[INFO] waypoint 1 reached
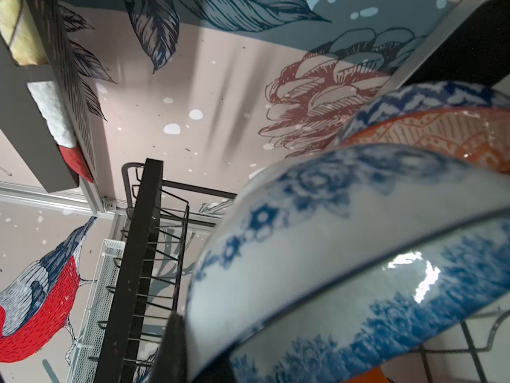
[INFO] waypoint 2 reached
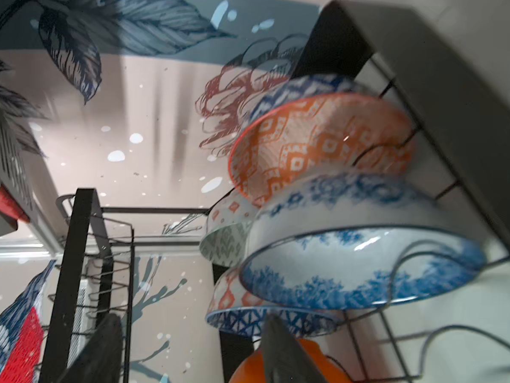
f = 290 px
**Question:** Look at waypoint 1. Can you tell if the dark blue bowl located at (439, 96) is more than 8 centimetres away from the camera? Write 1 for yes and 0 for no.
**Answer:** 1

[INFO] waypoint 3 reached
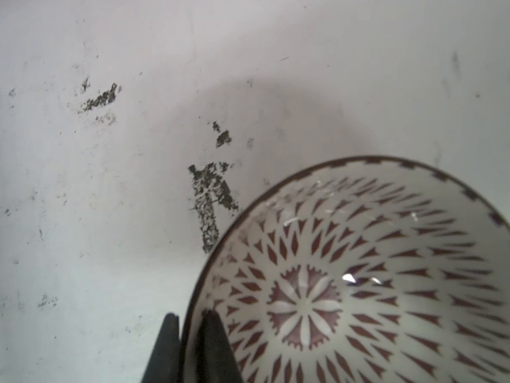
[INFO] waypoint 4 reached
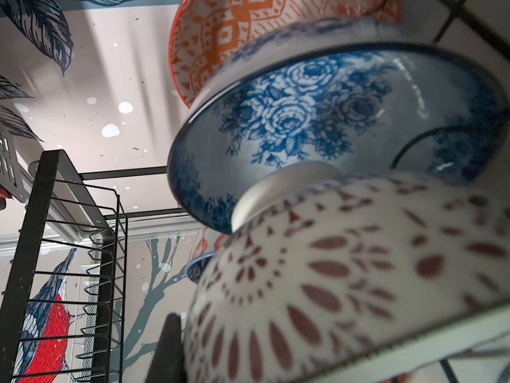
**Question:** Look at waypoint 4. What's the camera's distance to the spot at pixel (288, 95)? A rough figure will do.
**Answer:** approx. 15 centimetres

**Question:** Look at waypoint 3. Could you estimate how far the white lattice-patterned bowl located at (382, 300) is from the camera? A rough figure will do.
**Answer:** approx. 12 centimetres

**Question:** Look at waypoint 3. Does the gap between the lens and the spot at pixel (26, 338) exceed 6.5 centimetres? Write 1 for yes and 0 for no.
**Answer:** 1

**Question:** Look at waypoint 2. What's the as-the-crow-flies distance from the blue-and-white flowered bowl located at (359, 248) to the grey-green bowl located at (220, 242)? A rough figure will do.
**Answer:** approx. 14 centimetres

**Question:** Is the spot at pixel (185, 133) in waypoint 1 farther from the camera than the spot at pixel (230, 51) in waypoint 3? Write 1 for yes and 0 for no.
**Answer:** 1

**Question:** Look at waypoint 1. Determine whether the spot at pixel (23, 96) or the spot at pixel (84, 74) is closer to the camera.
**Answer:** the spot at pixel (23, 96)

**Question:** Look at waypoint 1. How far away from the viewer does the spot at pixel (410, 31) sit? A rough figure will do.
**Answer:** approx. 33 centimetres

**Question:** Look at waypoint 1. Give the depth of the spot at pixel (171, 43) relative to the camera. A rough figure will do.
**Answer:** approx. 34 centimetres

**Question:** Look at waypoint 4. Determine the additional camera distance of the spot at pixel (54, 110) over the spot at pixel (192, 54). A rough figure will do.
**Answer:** approx. 23 centimetres

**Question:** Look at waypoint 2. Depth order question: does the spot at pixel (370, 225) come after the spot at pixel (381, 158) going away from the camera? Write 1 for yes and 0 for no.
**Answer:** 0

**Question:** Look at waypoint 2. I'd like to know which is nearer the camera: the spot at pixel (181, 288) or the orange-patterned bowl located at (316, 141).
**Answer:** the orange-patterned bowl located at (316, 141)

